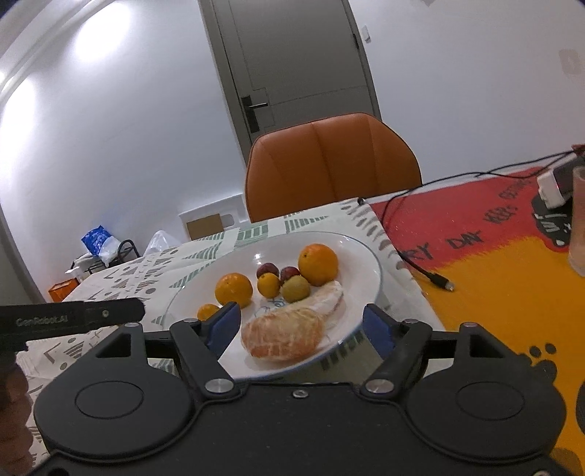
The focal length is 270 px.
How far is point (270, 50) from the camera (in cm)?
133.9
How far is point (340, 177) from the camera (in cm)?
75.1
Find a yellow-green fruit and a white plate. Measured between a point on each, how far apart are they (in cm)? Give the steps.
Yellow-green fruit: at (297, 288), depth ≈ 25.3 cm
White plate: at (360, 271), depth ≈ 24.3 cm
Offset across the image ≈ 6.0 cm
Depth offset = 25.3 − 24.3 = 1.0 cm
Straight-line distance = √(offset across the image² + depth offset²) = √(6.0² + 1.0²) = 6.1 cm
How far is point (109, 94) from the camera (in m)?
1.316
